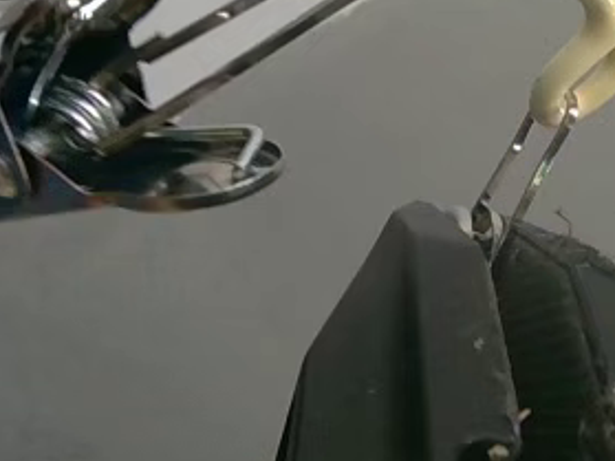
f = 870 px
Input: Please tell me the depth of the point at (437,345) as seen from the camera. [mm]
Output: 68 mm
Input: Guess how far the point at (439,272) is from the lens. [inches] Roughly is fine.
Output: 3 in
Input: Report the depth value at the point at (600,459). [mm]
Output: 64 mm
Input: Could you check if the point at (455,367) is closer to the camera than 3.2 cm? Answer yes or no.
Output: no
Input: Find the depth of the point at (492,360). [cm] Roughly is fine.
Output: 7 cm
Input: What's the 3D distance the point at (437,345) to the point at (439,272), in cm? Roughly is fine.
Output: 1 cm
